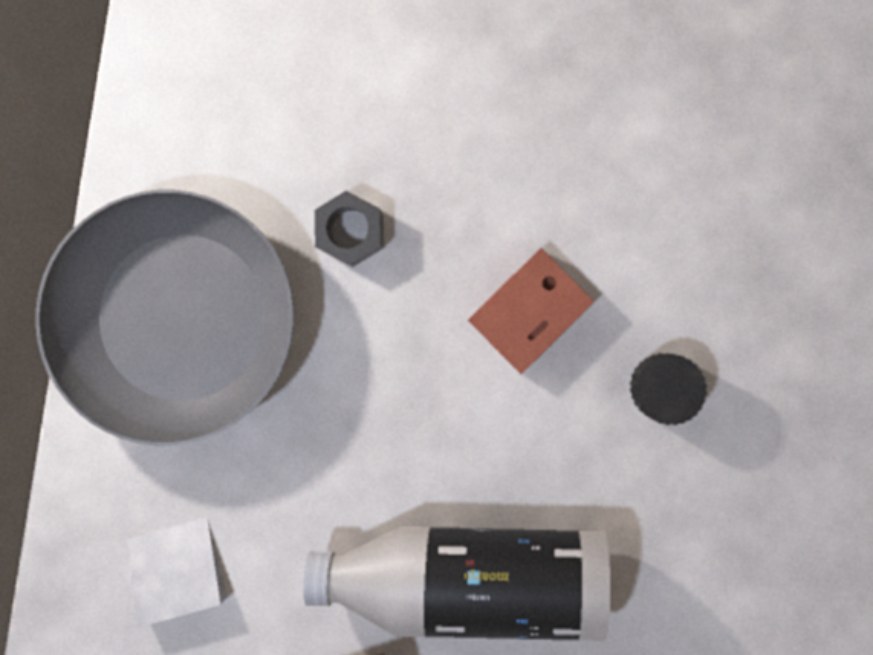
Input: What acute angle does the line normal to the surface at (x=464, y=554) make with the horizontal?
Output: 46°.
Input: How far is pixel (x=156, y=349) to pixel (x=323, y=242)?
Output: 5 inches.
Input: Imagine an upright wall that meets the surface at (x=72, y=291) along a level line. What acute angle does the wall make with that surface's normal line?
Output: 48°.
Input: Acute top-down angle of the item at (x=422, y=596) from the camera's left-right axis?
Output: 1°.
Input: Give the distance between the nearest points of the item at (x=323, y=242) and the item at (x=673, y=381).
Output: 7 inches.
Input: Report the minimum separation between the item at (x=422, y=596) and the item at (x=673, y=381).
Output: 3 inches.
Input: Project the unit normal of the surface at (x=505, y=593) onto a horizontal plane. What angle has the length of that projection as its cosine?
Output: 86°.
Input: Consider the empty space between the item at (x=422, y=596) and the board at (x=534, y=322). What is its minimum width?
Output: 4 inches.
